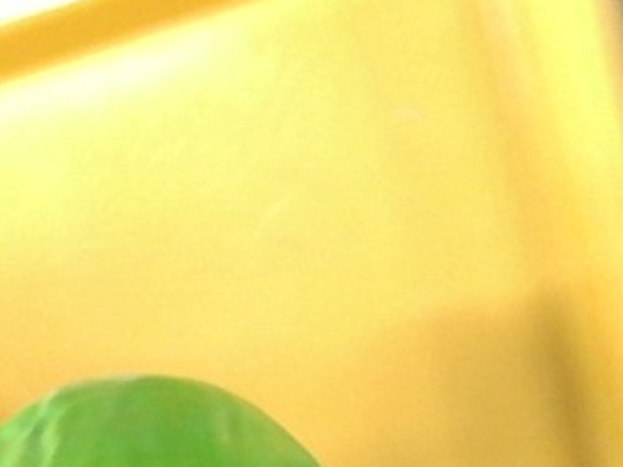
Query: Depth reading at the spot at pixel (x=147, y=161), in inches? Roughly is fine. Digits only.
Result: 11
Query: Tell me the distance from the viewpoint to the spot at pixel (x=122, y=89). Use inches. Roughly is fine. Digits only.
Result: 11
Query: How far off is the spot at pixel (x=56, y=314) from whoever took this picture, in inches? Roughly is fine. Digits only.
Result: 11
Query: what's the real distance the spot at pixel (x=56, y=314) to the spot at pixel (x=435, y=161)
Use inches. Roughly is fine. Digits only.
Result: 5
